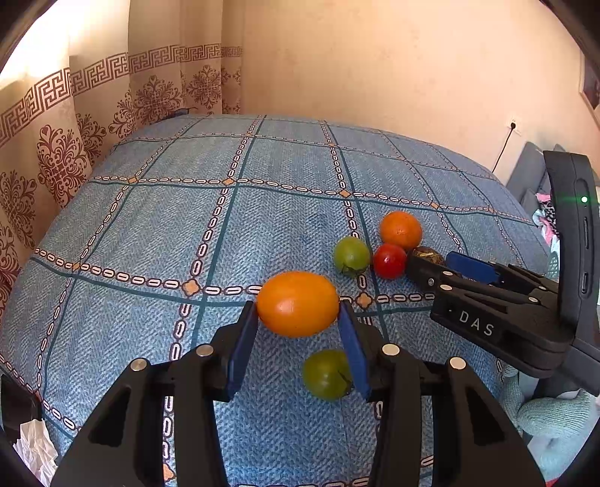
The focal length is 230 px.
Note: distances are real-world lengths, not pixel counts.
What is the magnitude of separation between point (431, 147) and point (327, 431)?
0.55 m

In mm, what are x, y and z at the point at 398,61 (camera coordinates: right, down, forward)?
(455, -836, 709)

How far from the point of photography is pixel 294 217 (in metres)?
0.21

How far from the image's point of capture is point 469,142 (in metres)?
0.92

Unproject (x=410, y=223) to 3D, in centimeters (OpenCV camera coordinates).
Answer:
(9.9, -2.1, 18.4)

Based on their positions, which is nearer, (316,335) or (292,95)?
(316,335)

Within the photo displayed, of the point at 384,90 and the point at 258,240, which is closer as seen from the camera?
the point at 258,240

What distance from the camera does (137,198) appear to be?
20.2cm

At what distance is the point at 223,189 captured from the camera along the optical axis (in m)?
0.23

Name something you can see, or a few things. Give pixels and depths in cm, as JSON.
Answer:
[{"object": "orange tomato", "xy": [298, 303], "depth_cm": 10.8}]

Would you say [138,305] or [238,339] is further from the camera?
[138,305]

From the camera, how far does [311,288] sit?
0.11 m

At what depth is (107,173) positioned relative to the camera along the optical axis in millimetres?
223

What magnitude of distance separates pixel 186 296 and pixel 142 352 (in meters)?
0.05

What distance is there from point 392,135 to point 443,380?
1.650 ft

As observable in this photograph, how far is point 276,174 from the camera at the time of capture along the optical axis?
25.3 centimetres

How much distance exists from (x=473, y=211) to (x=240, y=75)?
3.451 ft

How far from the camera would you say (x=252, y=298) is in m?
0.15
